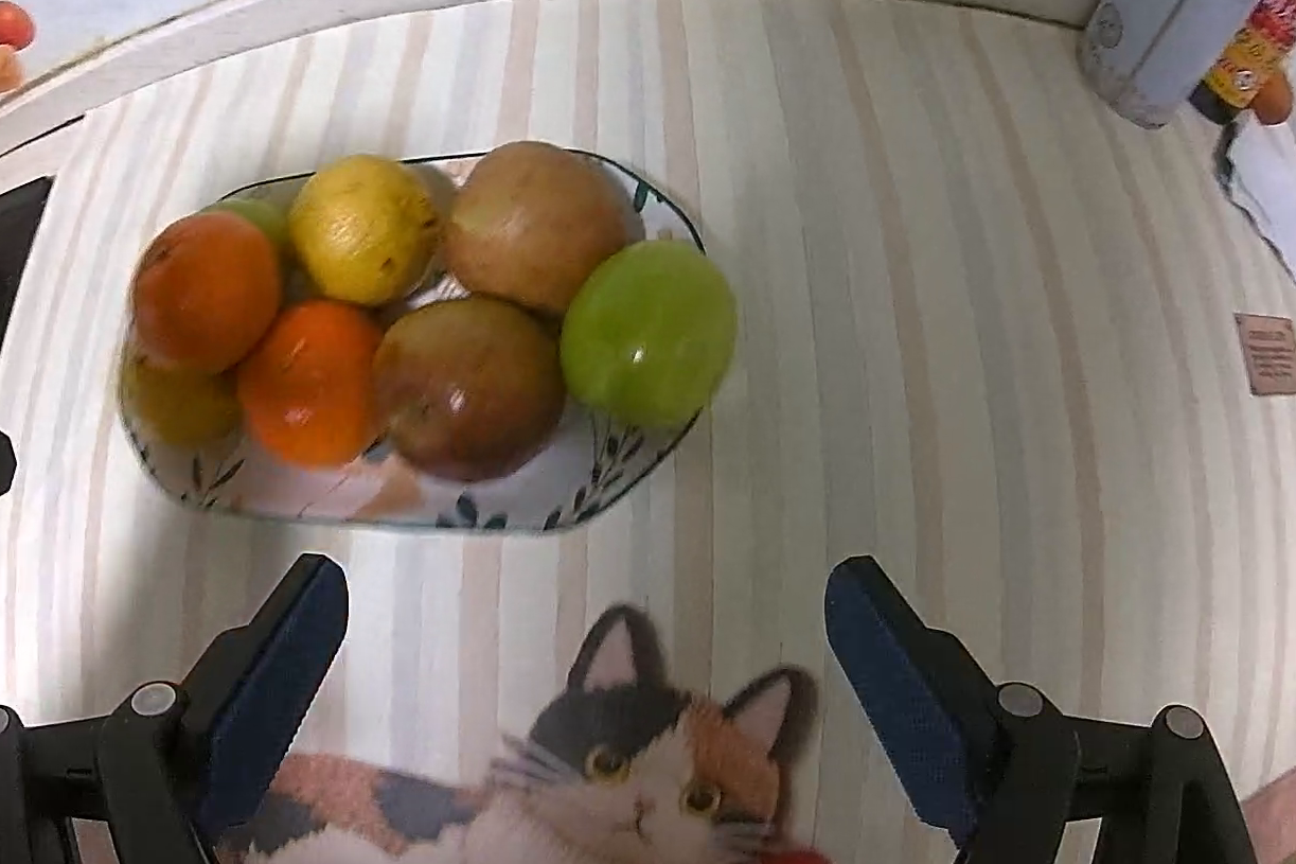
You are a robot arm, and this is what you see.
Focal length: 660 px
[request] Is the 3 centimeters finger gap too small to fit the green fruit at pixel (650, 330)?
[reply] yes
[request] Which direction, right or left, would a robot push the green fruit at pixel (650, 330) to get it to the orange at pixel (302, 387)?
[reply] left
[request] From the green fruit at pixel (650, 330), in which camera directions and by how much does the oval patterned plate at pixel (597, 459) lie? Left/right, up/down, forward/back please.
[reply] 1.5 centimeters left / 4.4 centimeters down / 4.7 centimeters forward
